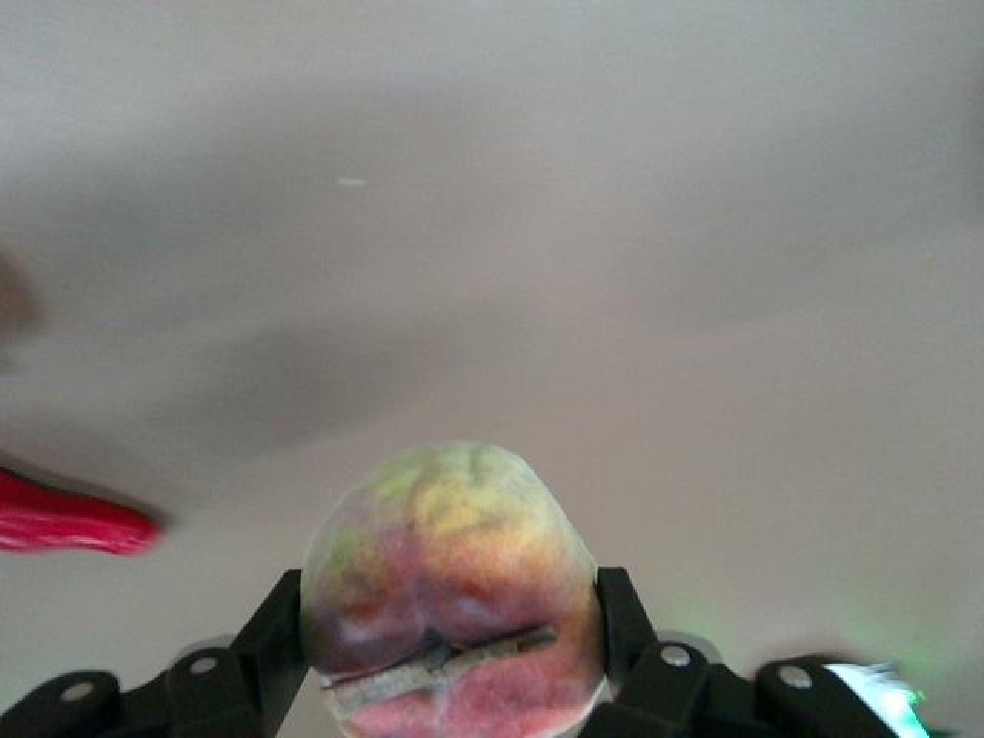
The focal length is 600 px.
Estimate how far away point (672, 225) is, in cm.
32.7
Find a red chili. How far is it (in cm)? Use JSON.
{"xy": [42, 518], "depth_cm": 37.0}
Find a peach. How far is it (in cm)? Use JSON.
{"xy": [449, 546], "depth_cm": 13.2}
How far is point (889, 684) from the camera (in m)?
0.568
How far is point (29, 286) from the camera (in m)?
0.319
